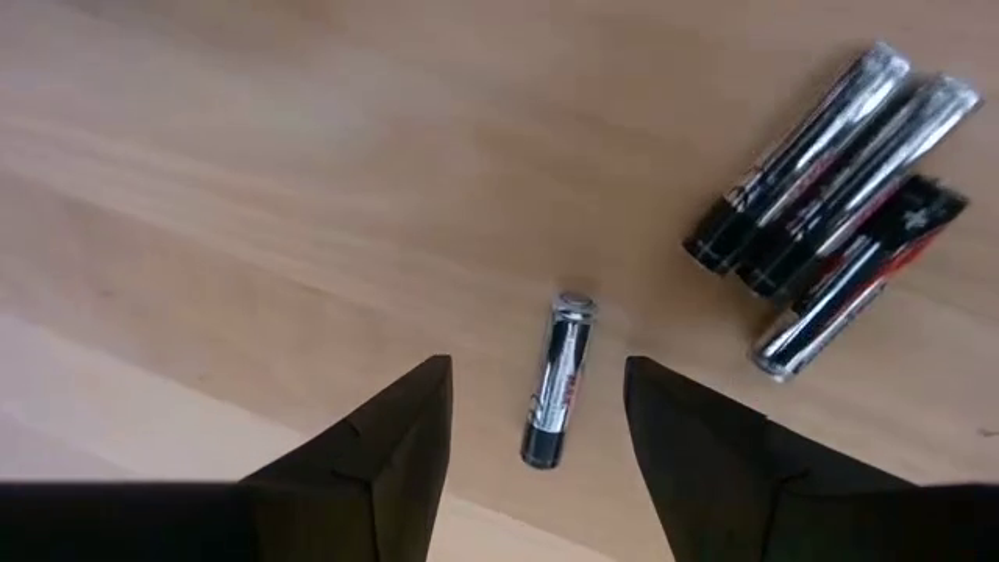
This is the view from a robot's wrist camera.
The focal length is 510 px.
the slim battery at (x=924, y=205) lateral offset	right: 2.4 inches
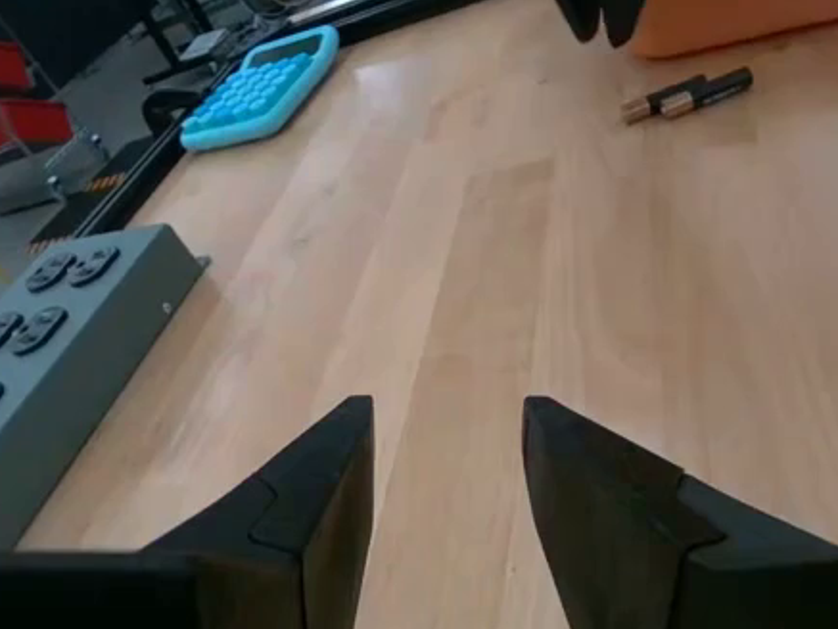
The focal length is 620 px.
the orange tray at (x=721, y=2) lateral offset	right: 6.0 inches
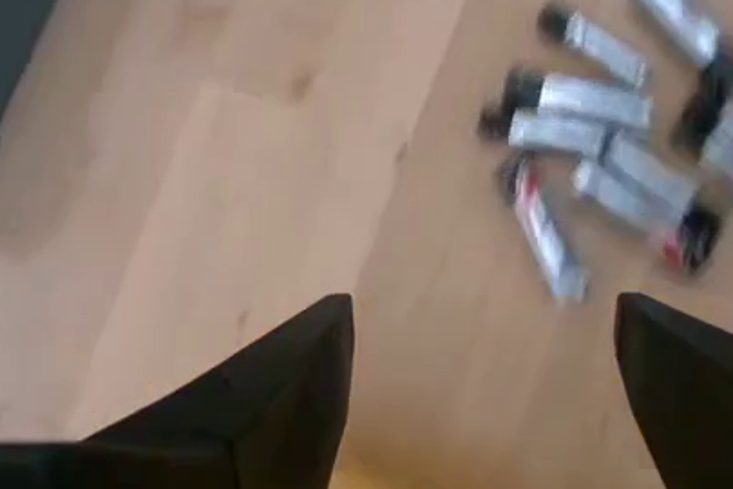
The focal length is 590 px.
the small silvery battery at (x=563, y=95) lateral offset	right: 1.2 inches
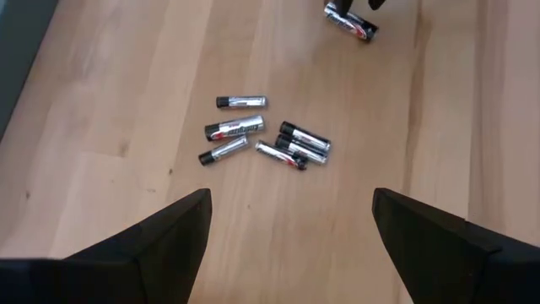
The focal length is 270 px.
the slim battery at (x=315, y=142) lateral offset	right: 0.9 inches
